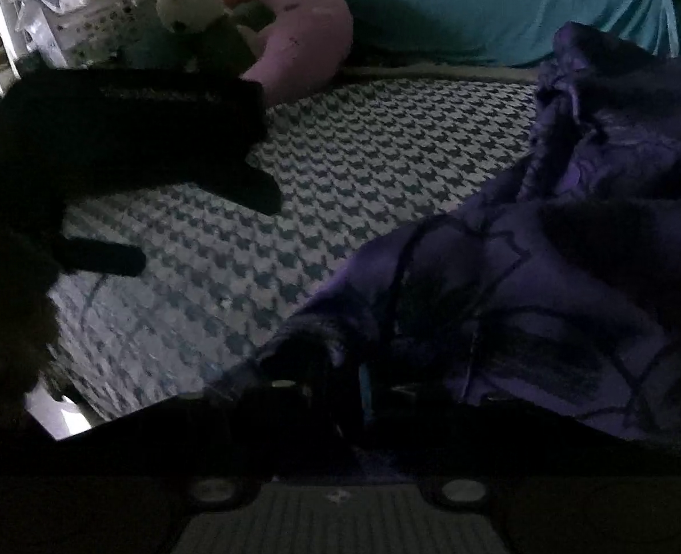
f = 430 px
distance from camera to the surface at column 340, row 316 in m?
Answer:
approx. 0.170 m
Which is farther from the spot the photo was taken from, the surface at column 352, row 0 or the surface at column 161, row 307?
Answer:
the surface at column 352, row 0
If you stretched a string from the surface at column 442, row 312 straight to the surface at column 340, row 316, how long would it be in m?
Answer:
approx. 0.041 m
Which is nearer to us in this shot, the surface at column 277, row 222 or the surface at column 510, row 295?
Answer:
the surface at column 510, row 295
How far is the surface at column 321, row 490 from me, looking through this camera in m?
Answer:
approx. 0.057 m
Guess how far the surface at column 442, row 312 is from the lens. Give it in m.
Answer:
approx. 0.154 m
